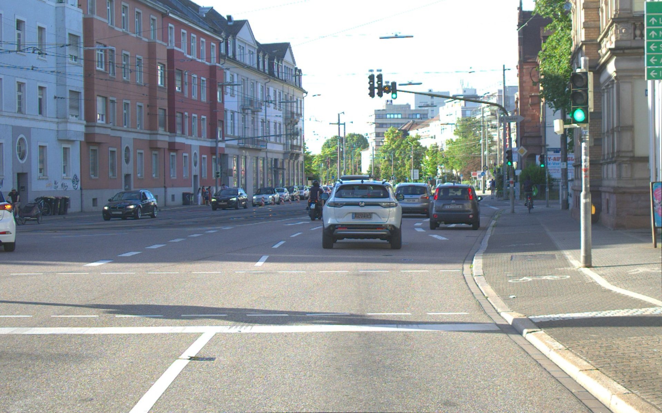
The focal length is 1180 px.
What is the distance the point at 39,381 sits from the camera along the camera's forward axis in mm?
8891

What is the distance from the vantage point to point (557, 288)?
638 inches

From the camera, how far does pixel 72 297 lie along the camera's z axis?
14753 millimetres

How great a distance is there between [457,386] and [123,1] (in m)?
74.0

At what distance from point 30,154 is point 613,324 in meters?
55.8

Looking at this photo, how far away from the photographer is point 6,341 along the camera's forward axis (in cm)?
1086

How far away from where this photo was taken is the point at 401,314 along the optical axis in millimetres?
13451

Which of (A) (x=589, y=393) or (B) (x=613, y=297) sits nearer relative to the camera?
(A) (x=589, y=393)

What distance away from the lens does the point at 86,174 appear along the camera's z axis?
7241 centimetres

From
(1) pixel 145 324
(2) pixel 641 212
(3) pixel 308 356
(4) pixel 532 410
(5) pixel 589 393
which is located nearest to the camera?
(4) pixel 532 410

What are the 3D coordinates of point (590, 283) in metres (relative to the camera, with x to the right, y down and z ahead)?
(3.60, 1.12, 16.30)

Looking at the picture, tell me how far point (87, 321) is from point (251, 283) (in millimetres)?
4861

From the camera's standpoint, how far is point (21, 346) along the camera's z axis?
10.6 meters

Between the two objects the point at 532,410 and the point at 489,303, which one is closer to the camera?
the point at 532,410

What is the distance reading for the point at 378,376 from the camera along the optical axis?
929 centimetres

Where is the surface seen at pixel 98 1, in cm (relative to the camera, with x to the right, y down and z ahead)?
(-1459, -1268, 7487)

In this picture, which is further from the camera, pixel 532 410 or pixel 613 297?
pixel 613 297

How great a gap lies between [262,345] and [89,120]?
204 ft

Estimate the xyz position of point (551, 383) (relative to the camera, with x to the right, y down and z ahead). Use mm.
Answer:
(1720, 1394, 9136)

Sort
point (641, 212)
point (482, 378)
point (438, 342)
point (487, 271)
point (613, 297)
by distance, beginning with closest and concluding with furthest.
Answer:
point (482, 378), point (438, 342), point (613, 297), point (487, 271), point (641, 212)

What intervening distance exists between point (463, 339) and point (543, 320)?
133 cm

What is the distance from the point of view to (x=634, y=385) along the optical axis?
8.53 metres

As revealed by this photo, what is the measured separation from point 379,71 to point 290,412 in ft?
165
